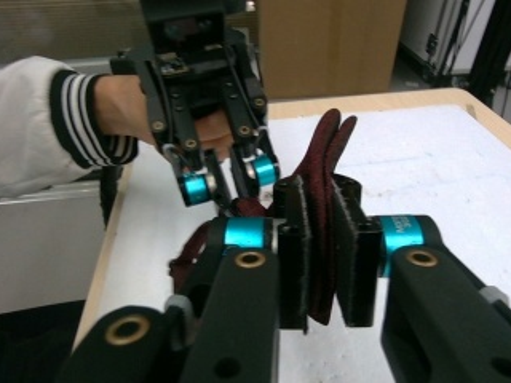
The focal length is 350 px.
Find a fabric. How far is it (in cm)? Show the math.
Location: (23, 142)
Opposite edges: (28, 60), (39, 188)
Span in pixels = sqrt((39 - 28)^2 + (188 - 60)^2) = 128 px
Physical span ≈ 10.9 cm
Depth = focal length * physical span / span in pixels = 350 * 10.9 / 128 = 29.8 cm
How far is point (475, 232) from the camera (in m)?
0.355
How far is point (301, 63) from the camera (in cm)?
177.7
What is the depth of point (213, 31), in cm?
20.2
